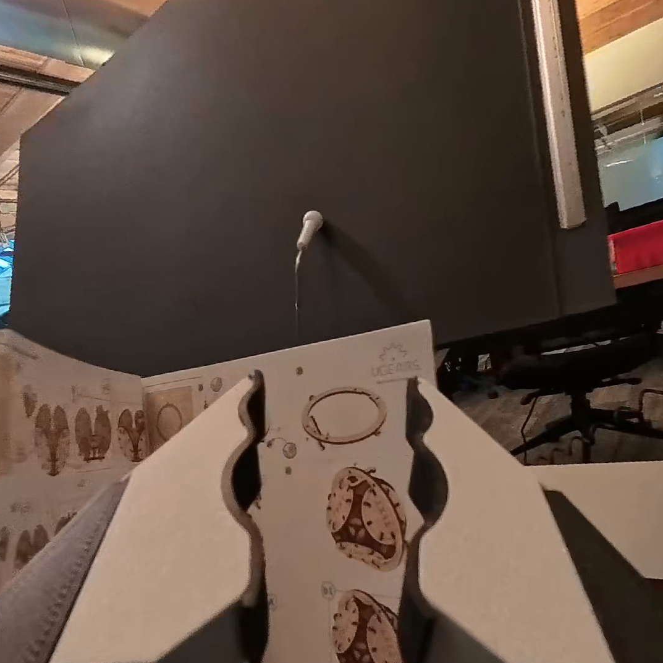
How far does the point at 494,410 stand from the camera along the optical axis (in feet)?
10.434

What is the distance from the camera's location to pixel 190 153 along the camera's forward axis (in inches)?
13.76

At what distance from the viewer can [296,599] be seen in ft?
0.686

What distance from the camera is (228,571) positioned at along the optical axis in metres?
0.070

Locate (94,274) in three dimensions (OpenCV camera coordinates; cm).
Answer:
(-17.7, -3.7, 38.9)

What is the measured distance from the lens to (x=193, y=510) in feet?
0.270

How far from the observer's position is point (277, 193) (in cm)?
29.7

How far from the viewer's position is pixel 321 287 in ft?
0.870

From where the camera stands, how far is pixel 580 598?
0.065 m

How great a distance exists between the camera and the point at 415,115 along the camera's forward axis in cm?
25.6
